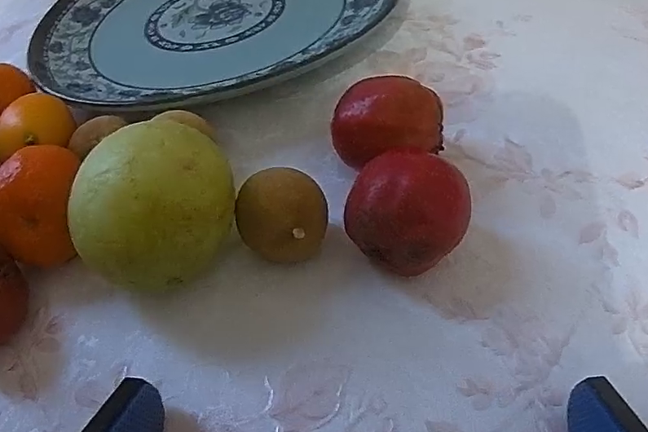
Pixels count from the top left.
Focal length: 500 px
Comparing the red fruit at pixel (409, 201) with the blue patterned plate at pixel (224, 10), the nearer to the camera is the red fruit.
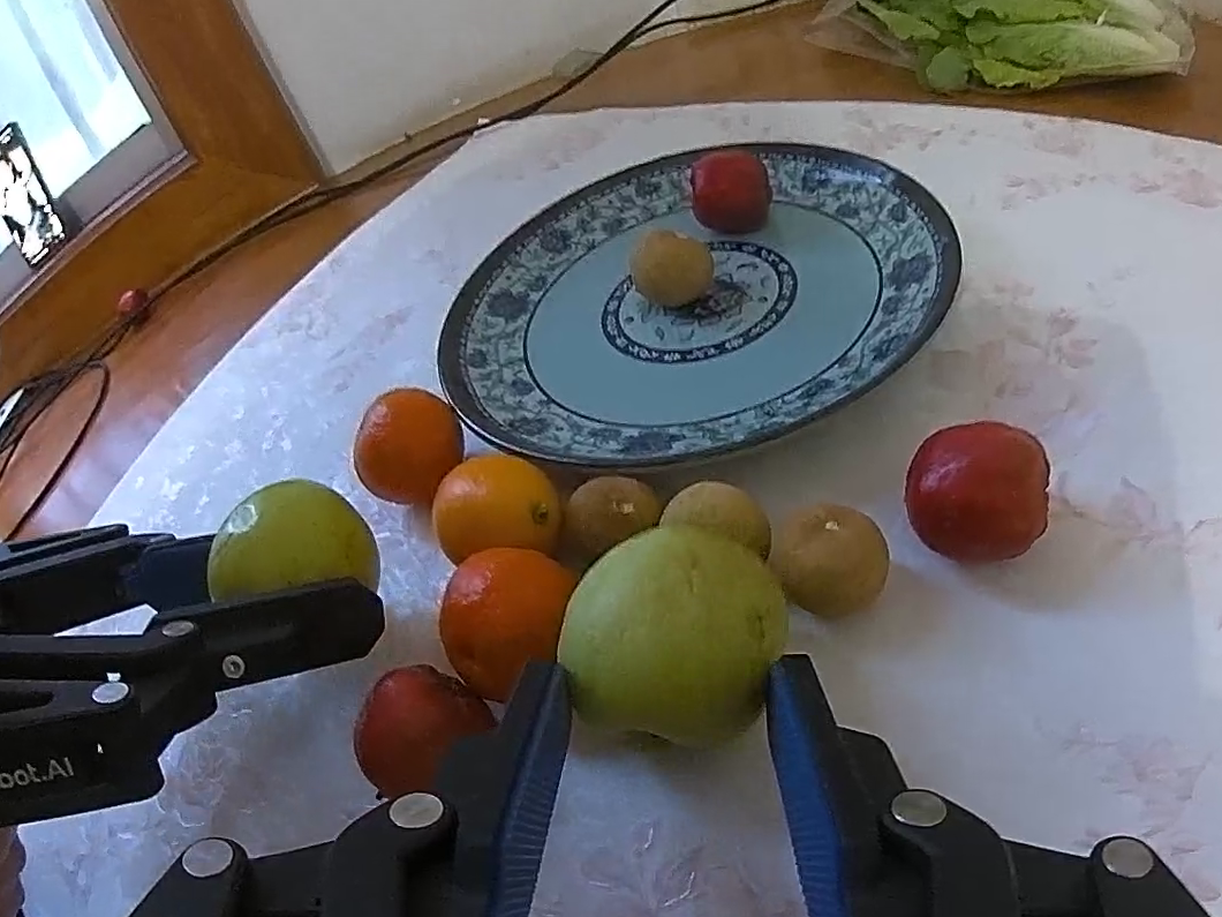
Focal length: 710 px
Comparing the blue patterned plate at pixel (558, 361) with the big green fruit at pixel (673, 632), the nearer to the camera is the big green fruit.
